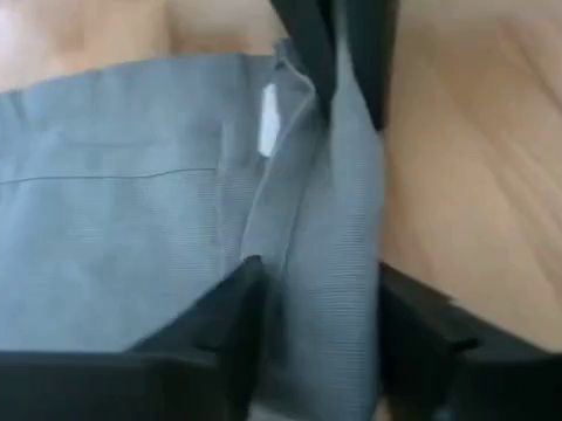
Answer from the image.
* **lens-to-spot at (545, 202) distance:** 10.3 cm.
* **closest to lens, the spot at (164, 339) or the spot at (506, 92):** The spot at (164, 339).
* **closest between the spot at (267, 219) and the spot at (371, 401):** The spot at (371, 401).
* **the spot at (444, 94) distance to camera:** 12.3 cm.
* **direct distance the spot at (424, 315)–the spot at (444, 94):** 8.2 cm.
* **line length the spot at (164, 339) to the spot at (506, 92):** 12.0 cm.
